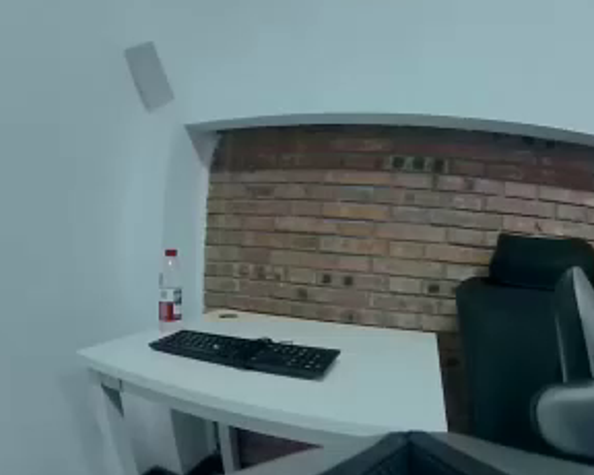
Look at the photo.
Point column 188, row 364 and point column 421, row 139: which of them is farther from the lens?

point column 421, row 139

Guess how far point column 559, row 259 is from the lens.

roughly 66.7 centimetres

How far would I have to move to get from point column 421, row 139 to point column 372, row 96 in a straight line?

roughly 22.8 centimetres

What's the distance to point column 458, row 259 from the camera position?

roughly 89.9 centimetres

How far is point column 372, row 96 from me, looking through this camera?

roughly 89.4 centimetres

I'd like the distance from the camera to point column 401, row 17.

roughly 86.8 centimetres

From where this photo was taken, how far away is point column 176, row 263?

roughly 89.8 centimetres

